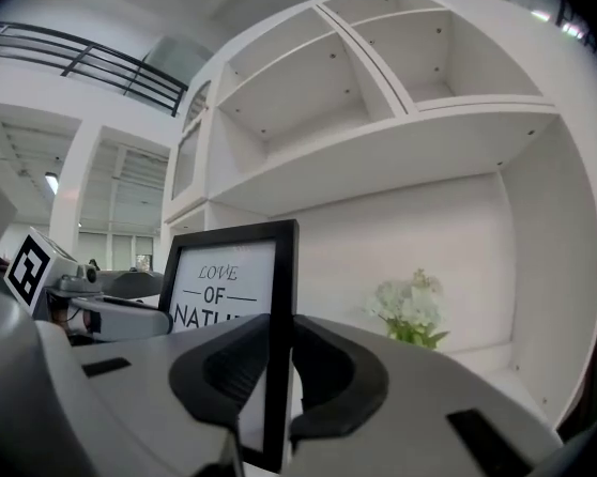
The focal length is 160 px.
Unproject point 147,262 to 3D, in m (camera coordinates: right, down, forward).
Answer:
(-5.086, 0.831, 4.122)

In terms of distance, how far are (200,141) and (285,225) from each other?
444mm

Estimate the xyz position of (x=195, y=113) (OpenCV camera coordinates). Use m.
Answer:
(-0.376, -0.470, 0.443)

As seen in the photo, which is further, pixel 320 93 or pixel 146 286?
pixel 146 286

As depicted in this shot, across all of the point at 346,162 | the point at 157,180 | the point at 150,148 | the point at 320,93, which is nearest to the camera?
the point at 346,162

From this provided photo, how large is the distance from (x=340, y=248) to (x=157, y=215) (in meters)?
4.840

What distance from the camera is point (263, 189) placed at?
330mm

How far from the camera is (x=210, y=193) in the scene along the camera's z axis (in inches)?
13.42

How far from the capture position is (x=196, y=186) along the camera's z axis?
350mm

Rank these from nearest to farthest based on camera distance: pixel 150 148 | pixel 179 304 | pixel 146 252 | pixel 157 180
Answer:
pixel 179 304 → pixel 150 148 → pixel 157 180 → pixel 146 252

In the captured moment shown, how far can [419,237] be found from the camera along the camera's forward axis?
34.9cm

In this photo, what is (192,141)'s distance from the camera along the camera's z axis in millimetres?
418

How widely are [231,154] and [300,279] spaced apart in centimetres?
43.5

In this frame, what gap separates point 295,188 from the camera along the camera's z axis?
345 mm

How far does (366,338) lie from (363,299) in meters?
0.374

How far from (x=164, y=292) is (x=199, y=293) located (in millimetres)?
52

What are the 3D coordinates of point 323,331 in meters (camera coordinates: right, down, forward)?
(0.015, 0.052, 0.084)

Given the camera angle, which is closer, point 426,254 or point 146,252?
point 426,254

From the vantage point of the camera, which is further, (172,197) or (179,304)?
(172,197)

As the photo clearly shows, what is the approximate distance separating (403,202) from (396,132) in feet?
0.797

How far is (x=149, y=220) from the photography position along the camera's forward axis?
3.488 m

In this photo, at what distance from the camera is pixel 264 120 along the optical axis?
0.478m

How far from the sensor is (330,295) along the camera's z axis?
1.468 ft
